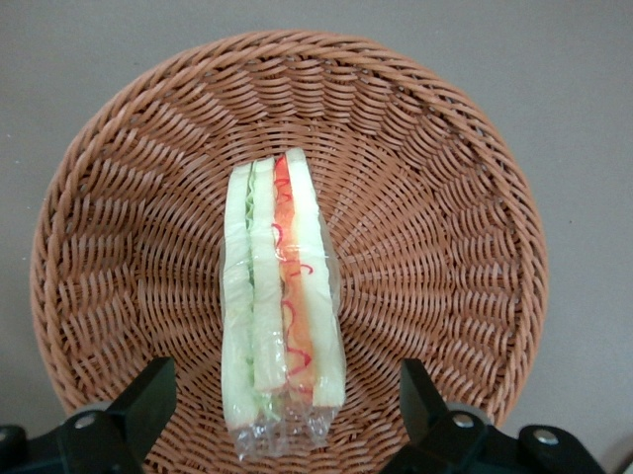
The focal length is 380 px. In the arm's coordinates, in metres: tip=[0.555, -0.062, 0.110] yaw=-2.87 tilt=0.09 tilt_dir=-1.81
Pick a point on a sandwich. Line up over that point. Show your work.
Sandwich: at (282, 306)
Where the gripper would land: (290, 364)
Offset right in the picture ≈ -0.003 m
Offset up in the picture ≈ 0.026 m
Picture right, in the arm's axes = (cos(yaw), sin(yaw)) = (cos(-2.87), sin(-2.87)) = (-0.963, -0.268)
Picture up, in the arm's axes = (-sin(yaw), cos(yaw)) = (0.268, -0.963)
Move = offset right * picture right + offset up * picture up = -0.003 * (-0.963, -0.268) + 0.026 * (0.268, -0.963) = (0.010, -0.024) m
New position = tip + move = (0.555, -0.062) + (0.010, -0.024) = (0.565, -0.086) m
Length of the move = sqrt(0.010^2 + (-0.024)^2) = 0.026 m
Lined up before moving (within 0.02 m)? 0.026 >= 0.02, so no
